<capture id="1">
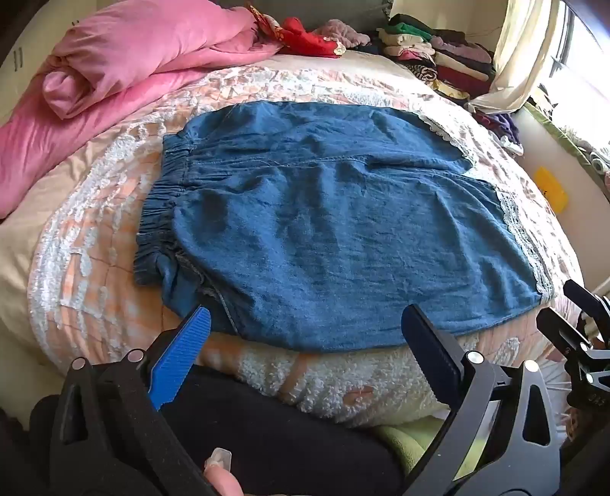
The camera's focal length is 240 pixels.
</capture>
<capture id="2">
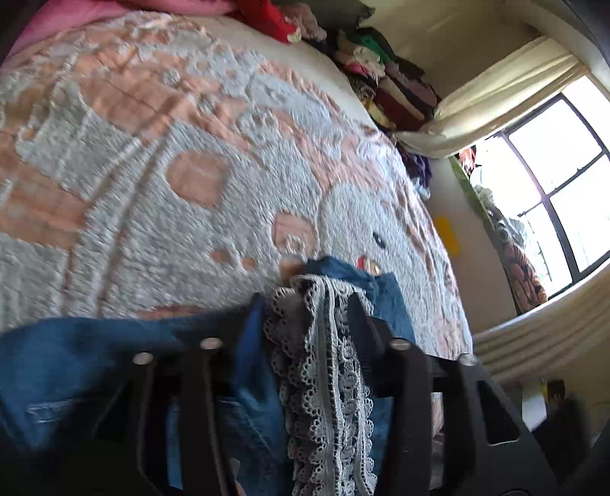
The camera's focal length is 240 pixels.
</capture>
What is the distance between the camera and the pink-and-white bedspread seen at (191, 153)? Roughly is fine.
The estimated depth of the pink-and-white bedspread seen at (191, 153) from the camera is 16 cm.
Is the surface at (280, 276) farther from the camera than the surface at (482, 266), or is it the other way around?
Of the surface at (280, 276) and the surface at (482, 266), the more distant from the viewpoint is the surface at (482, 266).
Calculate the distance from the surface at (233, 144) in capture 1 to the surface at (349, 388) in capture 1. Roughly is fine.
The estimated distance from the surface at (349, 388) in capture 1 to the surface at (233, 144) in capture 1 is 27 cm.
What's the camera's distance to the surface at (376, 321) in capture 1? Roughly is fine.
The estimated depth of the surface at (376, 321) in capture 1 from the camera is 17 cm.
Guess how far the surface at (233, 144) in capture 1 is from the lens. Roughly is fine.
The scene depth at the surface at (233, 144) in capture 1 is 24 cm.
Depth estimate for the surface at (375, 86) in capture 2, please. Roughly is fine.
The surface at (375, 86) in capture 2 lies at roughly 134 cm from the camera.
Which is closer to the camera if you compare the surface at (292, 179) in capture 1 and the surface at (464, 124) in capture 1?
Depth-wise, of the surface at (292, 179) in capture 1 and the surface at (464, 124) in capture 1, the nearer is the surface at (292, 179) in capture 1.
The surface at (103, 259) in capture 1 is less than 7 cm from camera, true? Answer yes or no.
No.
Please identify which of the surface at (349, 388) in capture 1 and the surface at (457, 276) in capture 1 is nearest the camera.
Looking at the surface at (349, 388) in capture 1 and the surface at (457, 276) in capture 1, what sits nearer the lens is the surface at (349, 388) in capture 1.
